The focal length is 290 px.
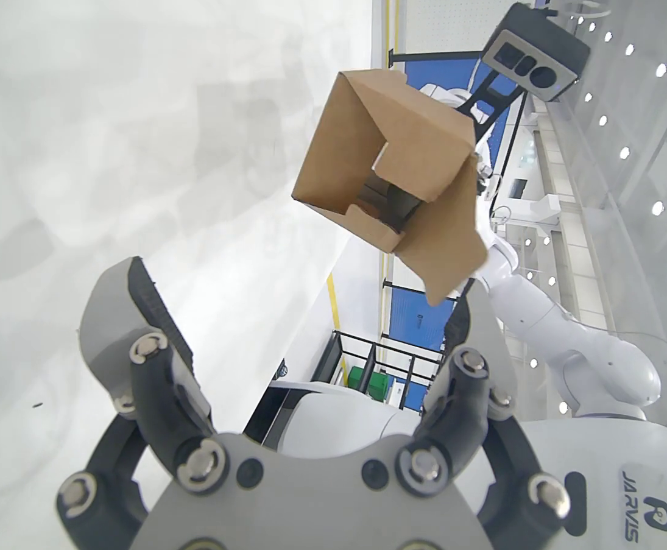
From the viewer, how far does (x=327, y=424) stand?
1.785ft

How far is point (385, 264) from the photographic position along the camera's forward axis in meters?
4.031

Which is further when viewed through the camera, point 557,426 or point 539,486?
point 557,426

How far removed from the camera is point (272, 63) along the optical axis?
0.859 ft

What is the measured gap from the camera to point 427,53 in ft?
8.098

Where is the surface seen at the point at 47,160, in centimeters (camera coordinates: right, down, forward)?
(-13.6, -5.4, 12.2)

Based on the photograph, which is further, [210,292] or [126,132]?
[210,292]

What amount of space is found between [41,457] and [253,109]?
291 millimetres

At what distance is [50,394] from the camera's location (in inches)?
5.75

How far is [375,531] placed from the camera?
49mm

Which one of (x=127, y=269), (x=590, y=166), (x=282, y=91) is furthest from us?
(x=590, y=166)

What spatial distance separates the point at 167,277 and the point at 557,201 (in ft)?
21.128

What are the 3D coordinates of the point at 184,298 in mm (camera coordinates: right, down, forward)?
(-122, 19, 230)

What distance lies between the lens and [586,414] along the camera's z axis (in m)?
0.449

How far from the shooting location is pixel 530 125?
556.0 centimetres

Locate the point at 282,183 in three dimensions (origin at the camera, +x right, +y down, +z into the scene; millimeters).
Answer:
(-59, -106, 331)

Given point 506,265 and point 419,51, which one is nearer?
point 506,265

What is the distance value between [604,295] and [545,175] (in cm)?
241.4

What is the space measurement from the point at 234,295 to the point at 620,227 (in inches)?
233.71

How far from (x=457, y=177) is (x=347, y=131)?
0.221 feet

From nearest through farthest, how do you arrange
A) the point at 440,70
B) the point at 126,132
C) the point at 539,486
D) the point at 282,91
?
the point at 539,486 < the point at 126,132 < the point at 282,91 < the point at 440,70

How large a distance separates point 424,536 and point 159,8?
25.5 centimetres

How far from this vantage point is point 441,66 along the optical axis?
8.103 feet
